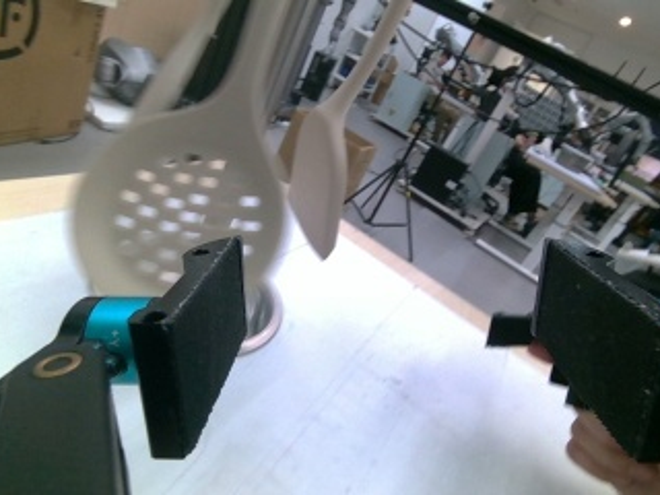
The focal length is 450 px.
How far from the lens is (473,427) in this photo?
36.7cm

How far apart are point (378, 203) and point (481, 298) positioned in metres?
0.754

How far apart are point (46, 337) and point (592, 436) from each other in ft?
1.172

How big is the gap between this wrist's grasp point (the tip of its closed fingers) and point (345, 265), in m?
0.397

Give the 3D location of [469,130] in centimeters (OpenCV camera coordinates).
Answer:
(105.5, -88.1, 333.8)

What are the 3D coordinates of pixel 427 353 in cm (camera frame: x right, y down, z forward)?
(9.6, 10.3, 43.2)

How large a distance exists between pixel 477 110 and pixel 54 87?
2.726 meters

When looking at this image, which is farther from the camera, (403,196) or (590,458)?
(403,196)

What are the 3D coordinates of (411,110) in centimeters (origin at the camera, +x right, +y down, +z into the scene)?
(84.9, -142.2, 460.4)

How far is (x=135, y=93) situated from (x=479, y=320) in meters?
2.145

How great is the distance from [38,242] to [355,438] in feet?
0.874

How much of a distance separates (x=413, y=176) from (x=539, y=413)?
9.070 feet

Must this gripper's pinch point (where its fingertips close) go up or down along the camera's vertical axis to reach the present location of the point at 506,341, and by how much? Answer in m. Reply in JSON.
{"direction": "down", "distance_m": 0.061}

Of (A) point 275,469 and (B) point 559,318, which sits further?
(A) point 275,469

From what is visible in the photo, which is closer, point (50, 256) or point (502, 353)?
point (50, 256)

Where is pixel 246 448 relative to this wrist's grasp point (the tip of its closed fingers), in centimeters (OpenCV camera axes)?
(-6.3, 11.0, 15.0)

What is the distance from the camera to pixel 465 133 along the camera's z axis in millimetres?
3353

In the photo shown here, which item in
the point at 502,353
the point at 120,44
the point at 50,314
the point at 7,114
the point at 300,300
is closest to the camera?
the point at 50,314

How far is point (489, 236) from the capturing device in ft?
10.506

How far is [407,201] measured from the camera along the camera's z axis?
290.5cm

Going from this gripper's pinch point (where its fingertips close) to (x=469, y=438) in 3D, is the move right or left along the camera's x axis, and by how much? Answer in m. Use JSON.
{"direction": "right", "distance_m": 0.097}

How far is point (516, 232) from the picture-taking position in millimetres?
3531

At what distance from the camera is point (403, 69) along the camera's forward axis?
15.300ft

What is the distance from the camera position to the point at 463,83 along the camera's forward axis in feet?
11.694

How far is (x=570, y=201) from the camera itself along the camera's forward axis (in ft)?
8.870

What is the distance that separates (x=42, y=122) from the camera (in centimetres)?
164.8

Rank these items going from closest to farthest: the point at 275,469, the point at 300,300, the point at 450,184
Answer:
the point at 275,469 → the point at 300,300 → the point at 450,184
